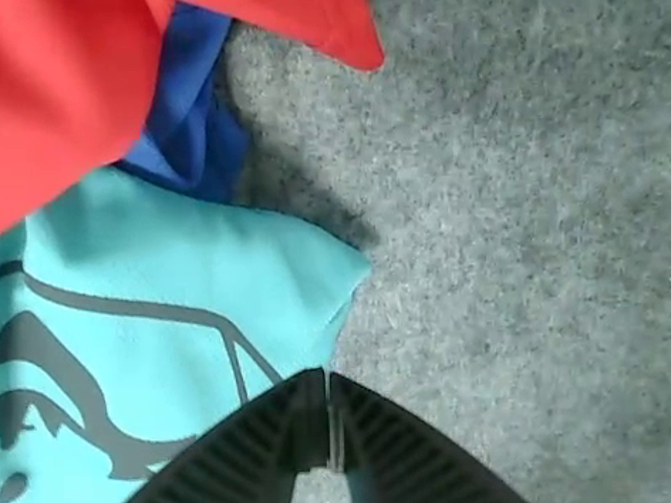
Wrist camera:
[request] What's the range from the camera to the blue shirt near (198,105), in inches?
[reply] 7.0in
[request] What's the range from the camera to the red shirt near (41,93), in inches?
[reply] 5.2in
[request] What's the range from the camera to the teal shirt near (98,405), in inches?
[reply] 6.7in
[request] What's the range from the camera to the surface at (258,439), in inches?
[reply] 4.2in
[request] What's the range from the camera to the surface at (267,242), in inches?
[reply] 7.0in
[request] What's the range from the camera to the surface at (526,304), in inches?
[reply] 8.5in
